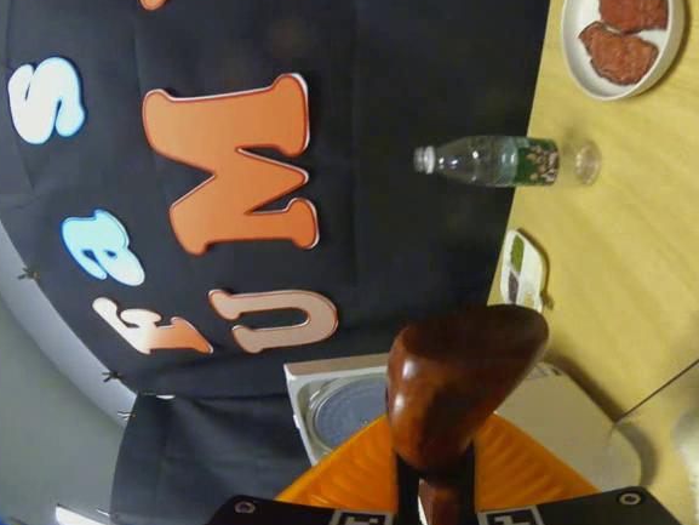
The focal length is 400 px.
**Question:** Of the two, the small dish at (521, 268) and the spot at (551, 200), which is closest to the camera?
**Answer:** the spot at (551, 200)

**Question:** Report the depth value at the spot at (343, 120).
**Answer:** 23.2 inches

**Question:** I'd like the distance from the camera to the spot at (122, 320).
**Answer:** 37.1 inches

